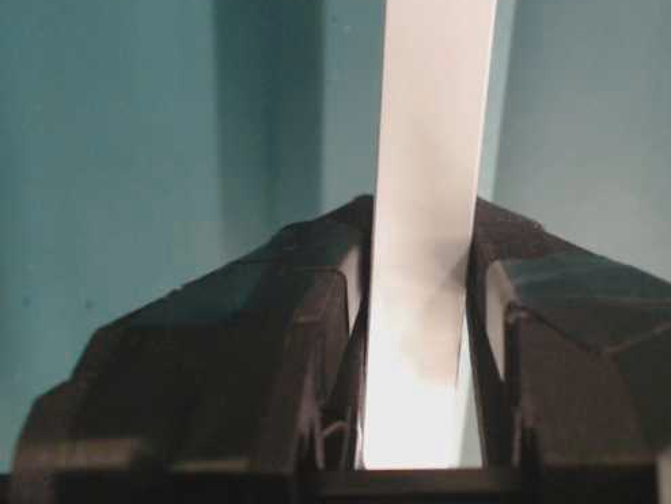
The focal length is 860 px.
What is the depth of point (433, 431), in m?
0.143
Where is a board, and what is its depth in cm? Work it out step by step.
Pixel: (442, 56)
Edge pixels: (377, 156), (479, 162)
Size in the image = √((479 - 377)² + (162 - 156)²) = 102 px
Physical size ≈ 1.5 cm
Depth = focal length × physical size / size in the image = 860 × 1.5 / 102 = 12.6 cm
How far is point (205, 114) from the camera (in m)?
0.245
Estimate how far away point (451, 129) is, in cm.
12.6
